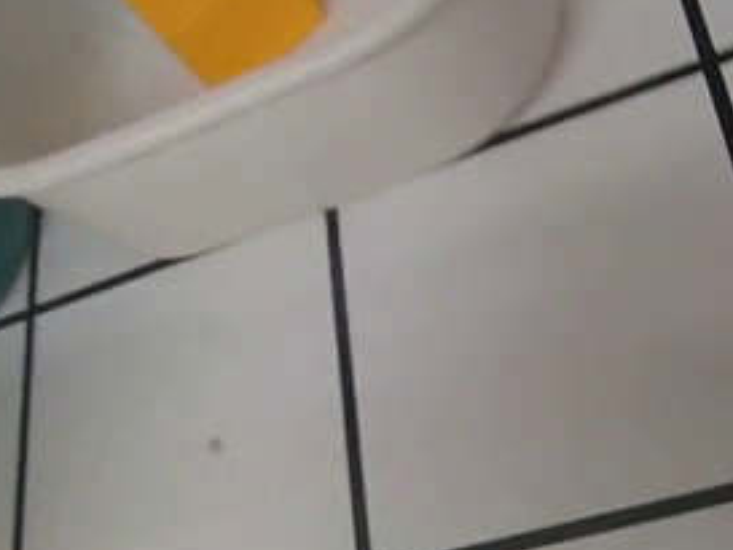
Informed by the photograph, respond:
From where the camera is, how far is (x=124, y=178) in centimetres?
23.9

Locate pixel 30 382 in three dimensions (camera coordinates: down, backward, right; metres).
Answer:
(0.030, -0.301, -0.094)

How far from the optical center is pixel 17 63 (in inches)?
12.00

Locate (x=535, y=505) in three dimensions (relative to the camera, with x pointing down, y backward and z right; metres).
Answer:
(0.048, -0.217, 0.035)

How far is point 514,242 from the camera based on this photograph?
0.248 meters

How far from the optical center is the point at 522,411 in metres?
0.228

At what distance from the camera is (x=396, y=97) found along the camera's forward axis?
22.9 cm

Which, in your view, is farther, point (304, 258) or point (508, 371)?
point (304, 258)

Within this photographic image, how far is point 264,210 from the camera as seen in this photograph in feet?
0.867

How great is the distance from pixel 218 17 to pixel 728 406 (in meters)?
0.165

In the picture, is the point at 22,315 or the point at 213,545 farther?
the point at 22,315

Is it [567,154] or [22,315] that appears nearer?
[567,154]

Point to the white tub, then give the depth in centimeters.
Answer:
(226, 119), 22.3 centimeters

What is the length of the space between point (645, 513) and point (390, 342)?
74 mm

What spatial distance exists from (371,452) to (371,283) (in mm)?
44

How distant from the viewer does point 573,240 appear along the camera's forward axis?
0.241 meters

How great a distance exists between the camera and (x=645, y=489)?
208mm

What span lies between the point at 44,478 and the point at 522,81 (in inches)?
6.34
